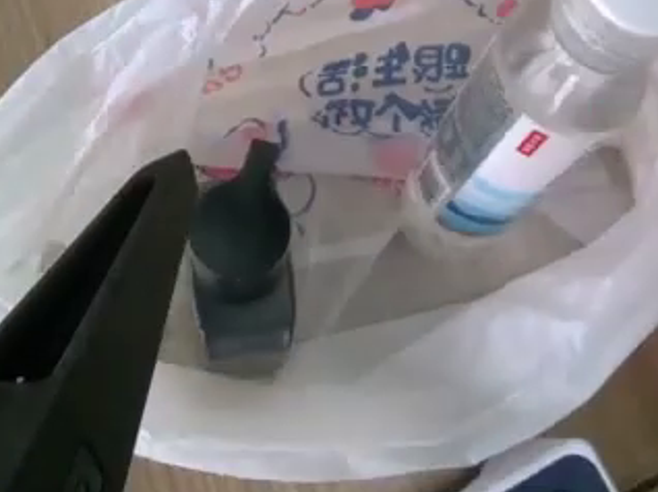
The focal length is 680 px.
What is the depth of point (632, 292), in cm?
31.0
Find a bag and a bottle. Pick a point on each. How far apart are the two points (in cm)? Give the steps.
Bag: pixel (307, 44), depth ~ 33.6 cm
Bottle: pixel (551, 94), depth ~ 23.3 cm
Offset across the image ~ 10.7 cm
Depth offset = 33.6 - 23.3 = 10.3 cm
Distance = sqrt(offset across the image**2 + depth offset**2) = sqrt(10.7**2 + 10.3**2) = 14.9 cm
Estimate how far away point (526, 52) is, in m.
0.231
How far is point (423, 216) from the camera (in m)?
0.344
